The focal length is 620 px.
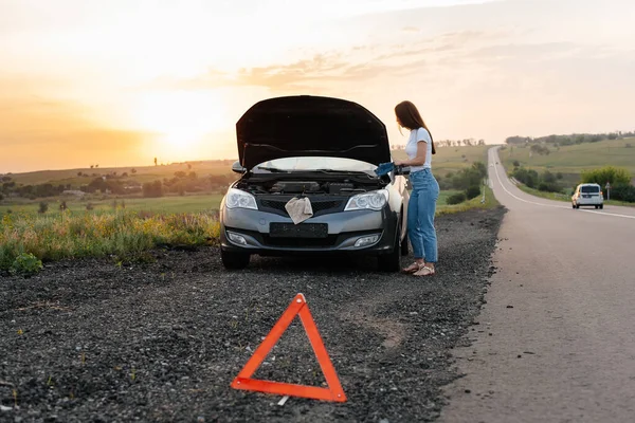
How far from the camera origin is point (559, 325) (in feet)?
18.5

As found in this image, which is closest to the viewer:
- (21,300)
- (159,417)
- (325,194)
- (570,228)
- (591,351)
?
(159,417)

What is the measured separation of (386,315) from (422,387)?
7.02 feet

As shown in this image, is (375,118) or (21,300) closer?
(21,300)

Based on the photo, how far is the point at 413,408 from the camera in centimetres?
350

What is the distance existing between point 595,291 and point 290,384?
16.4ft

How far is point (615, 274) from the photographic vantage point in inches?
343

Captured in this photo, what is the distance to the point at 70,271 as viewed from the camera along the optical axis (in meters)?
8.55

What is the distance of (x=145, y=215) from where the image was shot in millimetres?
14406

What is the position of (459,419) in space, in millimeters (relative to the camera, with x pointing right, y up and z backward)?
(769, -1124, -3365)

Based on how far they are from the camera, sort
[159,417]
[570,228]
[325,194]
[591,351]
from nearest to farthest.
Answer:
[159,417]
[591,351]
[325,194]
[570,228]

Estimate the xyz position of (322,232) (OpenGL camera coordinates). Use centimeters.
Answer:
(6, -26, -799)

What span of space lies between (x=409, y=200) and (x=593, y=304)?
3.24 m

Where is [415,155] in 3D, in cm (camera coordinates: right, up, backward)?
(128, 73, -816)

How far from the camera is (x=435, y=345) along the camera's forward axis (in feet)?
16.2

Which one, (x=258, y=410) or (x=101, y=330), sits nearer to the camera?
(x=258, y=410)

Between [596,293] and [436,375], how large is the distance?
3.97 m

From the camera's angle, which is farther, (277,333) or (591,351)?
(591,351)

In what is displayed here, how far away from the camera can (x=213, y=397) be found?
12.1 feet

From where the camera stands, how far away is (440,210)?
3272cm

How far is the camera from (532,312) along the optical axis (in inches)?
245

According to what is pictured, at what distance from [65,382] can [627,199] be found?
240 ft

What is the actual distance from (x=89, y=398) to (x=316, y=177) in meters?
5.51
